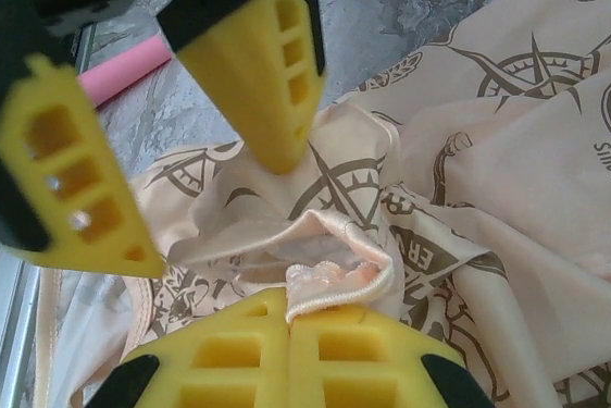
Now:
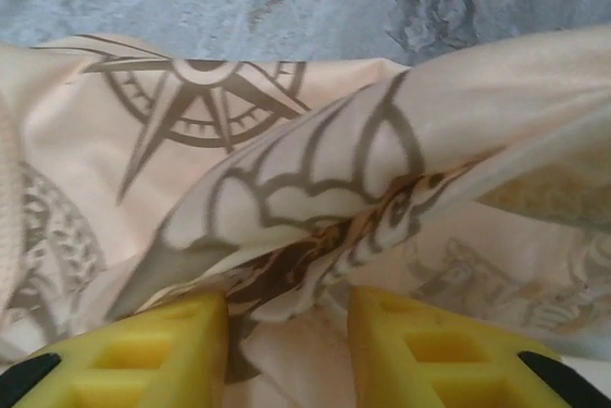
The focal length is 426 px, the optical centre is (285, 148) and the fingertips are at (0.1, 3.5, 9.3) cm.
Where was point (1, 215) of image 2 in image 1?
[138, 279]
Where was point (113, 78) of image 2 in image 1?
[173, 177]
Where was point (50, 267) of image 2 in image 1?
[168, 301]
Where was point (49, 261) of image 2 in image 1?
[167, 298]
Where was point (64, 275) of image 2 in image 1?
[176, 304]
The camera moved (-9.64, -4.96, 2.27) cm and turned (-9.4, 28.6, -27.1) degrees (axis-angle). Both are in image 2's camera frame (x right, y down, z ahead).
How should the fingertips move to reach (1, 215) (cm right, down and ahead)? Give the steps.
In image 1: (138, 279)
Lens distortion: small
Corrected for the turn = (138, 279) rotated by (9.4, -28.6, 27.1) degrees = (-217, 70)
Shift in x = -217 - 1 = -218 px
Pixels from centre = -217 - 285 = -502 px
Depth = (focal length * move right - pixels from centre * move ahead) / shift = (426 * (-9.64) - (-502) * 2.27) / (-218) = (-4106.64 - (-1139.54)) / (-218) = -2967.1 / (-218) = 13.6 cm
Right of the camera = (x - centre x) * depth / focal length = (1 - 285) * 13.6 / 426 = -9.1 cm
Down from the camera = (y - centre y) * depth / focal length = (215 - 148) * 13.6 / 426 = 2.1 cm
Offset = (right, down, depth) - fingertips = (-9.1, 2.1, 13.6) - (0.1, 3.5, 9.3) = (-9.2, -1.4, 4.3) cm
Is that point where the fingertips would close? no
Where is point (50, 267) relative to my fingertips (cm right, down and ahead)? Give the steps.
In image 1: (168, 301)
Lens distortion: small
Corrected for the turn = (168, 301) rotated by (9.4, -28.6, 27.1) degrees = (-175, 116)
Shift in x = -175 - 50 = -225 px
Pixels from centre = -175 - 285 = -460 px
Depth = (focal length * move right - pixels from centre * move ahead) / shift = (426 * (-9.64) - (-460) * 2.27) / (-225) = (-4106.64 - (-1044.2)) / (-225) = -3062.44 / (-225) = 13.6 cm
Right of the camera = (x - centre x) * depth / focal length = (50 - 285) * 13.6 / 426 = -7.5 cm
Down from the camera = (y - centre y) * depth / focal length = (267 - 148) * 13.6 / 426 = 3.8 cm
Offset = (right, down, depth) - fingertips = (-7.5, 3.8, 13.6) - (0.1, 3.5, 9.3) = (-7.6, 0.3, 4.3) cm
Is that point where the fingertips would close? no
